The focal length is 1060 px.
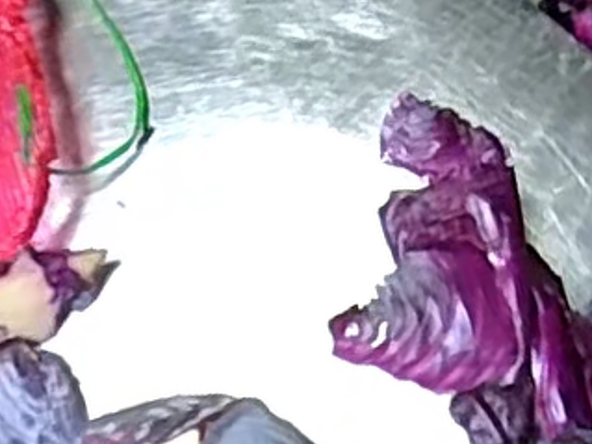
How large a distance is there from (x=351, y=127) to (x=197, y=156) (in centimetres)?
7.3

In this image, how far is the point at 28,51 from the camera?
1.583 ft

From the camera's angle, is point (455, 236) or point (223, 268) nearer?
point (455, 236)

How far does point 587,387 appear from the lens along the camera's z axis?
0.442m

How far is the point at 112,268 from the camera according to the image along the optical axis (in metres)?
0.504

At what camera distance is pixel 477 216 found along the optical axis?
43.3 cm

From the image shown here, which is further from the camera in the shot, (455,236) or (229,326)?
(229,326)

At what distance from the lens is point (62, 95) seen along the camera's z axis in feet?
1.704

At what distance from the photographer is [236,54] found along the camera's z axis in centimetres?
51.3

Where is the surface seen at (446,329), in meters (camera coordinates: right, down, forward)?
(0.065, 0.046, 0.452)

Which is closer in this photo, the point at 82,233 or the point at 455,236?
the point at 455,236

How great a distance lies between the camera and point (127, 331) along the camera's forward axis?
503mm

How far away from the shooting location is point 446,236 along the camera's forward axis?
44.5 cm

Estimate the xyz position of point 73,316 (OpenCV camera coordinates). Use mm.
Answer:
(-98, 42, 498)

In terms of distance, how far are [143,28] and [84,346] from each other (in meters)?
0.152

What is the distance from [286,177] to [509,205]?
0.113 m

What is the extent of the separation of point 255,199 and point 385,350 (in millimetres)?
95

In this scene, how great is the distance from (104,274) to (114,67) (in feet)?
0.322

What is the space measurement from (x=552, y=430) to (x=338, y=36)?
20.8 centimetres

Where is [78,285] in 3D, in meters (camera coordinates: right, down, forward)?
(-0.092, 0.027, 0.479)

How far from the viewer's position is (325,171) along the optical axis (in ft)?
1.627
